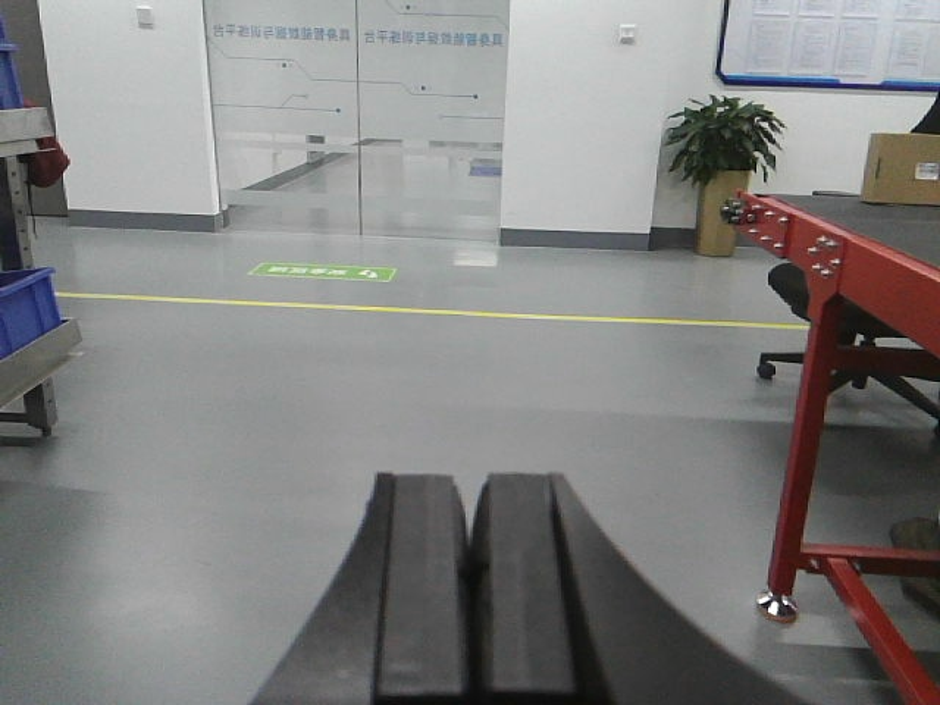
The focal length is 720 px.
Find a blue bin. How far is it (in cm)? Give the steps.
Pixel: (31, 315)
Opposite edges: (30, 270), (30, 341)
Span in the image = 341 - 270 = 71 px
Real span ~ 17.2 cm
Depth = focal length * real span / span in the image = 720 * 17.2 / 71 = 174.4 cm
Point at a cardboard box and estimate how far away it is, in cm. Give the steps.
Pixel: (902, 168)
Opposite edges: (900, 134), (900, 203)
Span in the image = 203 - 134 = 69 px
Real span ~ 15.0 cm
Depth = focal length * real span / span in the image = 720 * 15.0 / 69 = 156.5 cm
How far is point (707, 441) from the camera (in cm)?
217.2
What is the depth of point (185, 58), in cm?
439.7
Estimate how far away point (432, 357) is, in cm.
274.2
